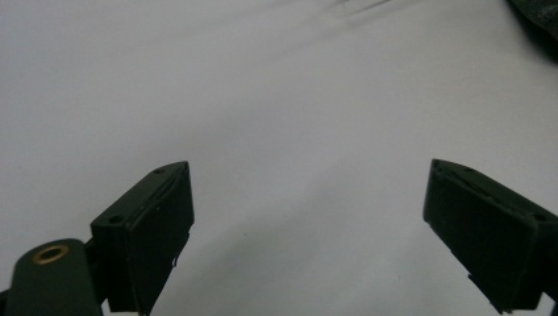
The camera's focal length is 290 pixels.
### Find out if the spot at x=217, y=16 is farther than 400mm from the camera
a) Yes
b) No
b) No

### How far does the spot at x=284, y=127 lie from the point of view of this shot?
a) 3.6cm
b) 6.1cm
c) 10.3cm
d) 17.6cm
d) 17.6cm

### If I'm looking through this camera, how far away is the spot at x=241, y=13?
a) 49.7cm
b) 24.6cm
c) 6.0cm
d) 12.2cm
b) 24.6cm

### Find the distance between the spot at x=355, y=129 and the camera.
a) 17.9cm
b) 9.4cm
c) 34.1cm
a) 17.9cm

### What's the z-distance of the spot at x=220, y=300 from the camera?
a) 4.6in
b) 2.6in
a) 4.6in

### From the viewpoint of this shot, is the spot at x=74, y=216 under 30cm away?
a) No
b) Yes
b) Yes

